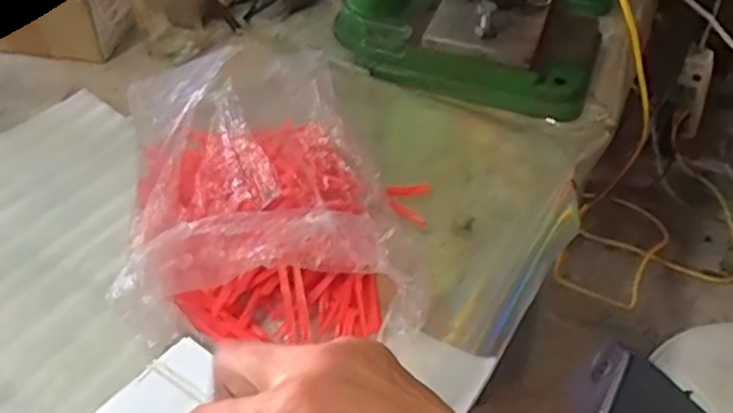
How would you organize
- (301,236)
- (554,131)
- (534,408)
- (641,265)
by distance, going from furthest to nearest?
1. (641,265)
2. (534,408)
3. (554,131)
4. (301,236)

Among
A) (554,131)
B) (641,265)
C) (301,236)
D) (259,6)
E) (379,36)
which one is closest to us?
(301,236)

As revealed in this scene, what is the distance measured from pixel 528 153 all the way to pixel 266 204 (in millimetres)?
254

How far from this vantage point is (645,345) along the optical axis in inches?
44.16

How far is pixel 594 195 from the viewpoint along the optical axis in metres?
1.317

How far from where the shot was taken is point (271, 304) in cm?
44.4

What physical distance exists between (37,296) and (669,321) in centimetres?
100.2

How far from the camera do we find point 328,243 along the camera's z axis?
1.295ft

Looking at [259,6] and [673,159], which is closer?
[259,6]

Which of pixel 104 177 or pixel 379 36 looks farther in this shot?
pixel 379 36

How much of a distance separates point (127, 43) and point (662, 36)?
88.2 cm

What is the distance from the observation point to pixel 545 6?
2.173 ft

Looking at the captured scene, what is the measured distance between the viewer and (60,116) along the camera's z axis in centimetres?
57.6

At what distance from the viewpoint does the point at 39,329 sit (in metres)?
0.431

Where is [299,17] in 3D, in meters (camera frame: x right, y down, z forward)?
(-0.072, -0.201, 0.739)

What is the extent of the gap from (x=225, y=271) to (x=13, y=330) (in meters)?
0.147

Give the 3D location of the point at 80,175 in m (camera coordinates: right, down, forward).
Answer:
(-0.217, -0.023, 0.527)

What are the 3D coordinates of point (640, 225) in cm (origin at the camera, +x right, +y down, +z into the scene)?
(52.6, 3.6, 133.5)

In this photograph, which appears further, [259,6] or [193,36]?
[259,6]

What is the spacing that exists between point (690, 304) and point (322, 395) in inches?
44.02

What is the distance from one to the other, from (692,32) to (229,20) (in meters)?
0.823

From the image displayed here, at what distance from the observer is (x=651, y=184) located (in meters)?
1.339

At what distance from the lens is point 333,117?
0.455 meters
